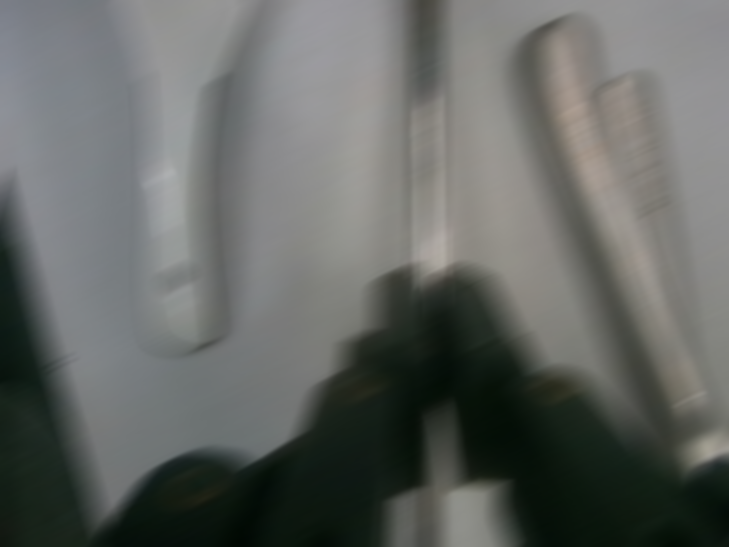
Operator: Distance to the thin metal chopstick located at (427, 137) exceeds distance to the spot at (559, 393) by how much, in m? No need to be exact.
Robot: 0.06
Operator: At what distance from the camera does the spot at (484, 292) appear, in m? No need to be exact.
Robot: 0.08
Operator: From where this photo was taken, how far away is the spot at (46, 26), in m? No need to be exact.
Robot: 0.14
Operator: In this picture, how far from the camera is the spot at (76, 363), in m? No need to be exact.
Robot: 0.14
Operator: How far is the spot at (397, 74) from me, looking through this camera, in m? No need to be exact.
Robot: 0.13
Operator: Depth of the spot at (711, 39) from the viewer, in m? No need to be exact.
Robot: 0.13
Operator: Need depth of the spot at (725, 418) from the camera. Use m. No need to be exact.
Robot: 0.13
